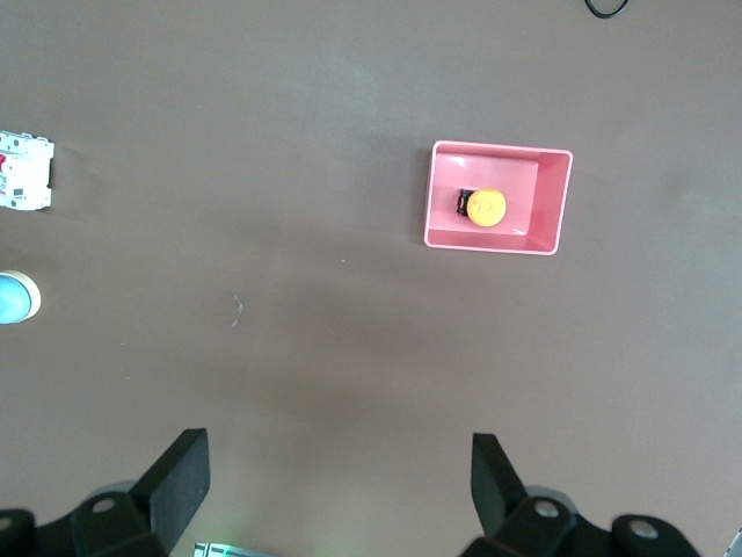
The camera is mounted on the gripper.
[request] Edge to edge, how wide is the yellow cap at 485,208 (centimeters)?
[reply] 4.0 cm
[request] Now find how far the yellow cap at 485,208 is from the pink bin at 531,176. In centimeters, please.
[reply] 11.5 cm
